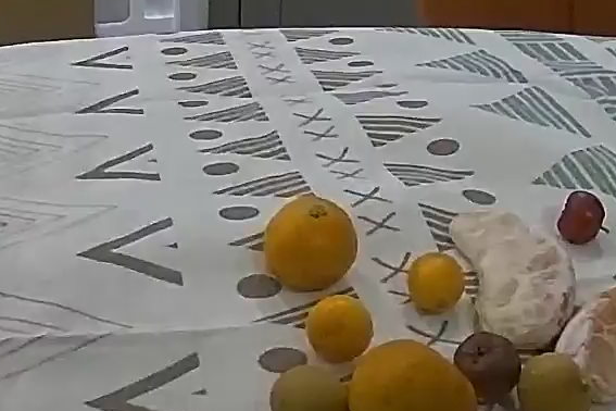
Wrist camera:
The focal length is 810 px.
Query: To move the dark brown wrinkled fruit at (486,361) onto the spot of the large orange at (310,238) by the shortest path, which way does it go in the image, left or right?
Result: left
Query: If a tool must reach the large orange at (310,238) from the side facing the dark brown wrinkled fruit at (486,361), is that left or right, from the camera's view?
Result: right
